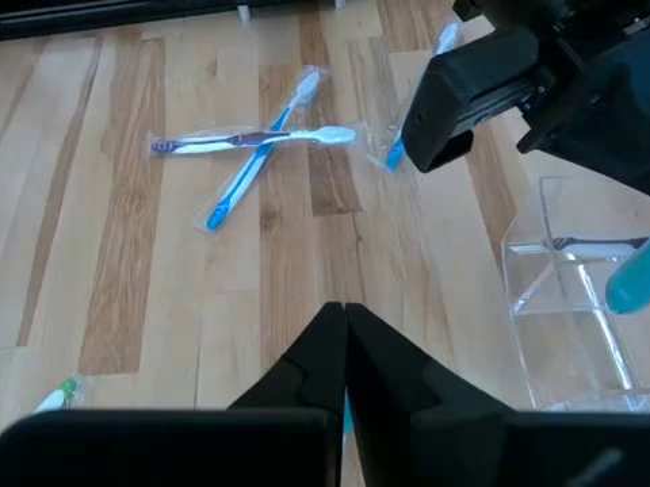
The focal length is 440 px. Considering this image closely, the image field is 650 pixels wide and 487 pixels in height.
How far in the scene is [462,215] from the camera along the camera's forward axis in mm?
349

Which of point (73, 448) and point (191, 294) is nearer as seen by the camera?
point (73, 448)

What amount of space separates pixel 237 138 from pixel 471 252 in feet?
0.71

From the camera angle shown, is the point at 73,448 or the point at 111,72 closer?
the point at 73,448

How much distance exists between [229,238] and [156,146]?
4.93 inches

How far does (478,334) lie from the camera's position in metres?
0.30

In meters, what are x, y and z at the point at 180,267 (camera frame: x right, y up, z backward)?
(-0.113, -0.019, -0.339)

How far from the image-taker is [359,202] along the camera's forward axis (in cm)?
35.9

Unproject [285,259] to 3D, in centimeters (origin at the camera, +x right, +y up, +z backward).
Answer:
(-3.1, -1.2, -33.8)

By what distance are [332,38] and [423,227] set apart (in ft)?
0.79

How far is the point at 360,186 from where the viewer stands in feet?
1.21

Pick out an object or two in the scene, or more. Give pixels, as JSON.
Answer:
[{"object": "clear plastic holder", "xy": [580, 318]}]

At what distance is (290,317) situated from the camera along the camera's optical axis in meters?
0.32

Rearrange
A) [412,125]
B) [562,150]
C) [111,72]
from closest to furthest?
[412,125], [562,150], [111,72]

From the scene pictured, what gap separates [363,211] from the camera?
355 millimetres

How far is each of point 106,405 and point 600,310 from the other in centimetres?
34.4

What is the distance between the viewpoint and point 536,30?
17.3 cm

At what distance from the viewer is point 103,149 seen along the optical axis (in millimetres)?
402
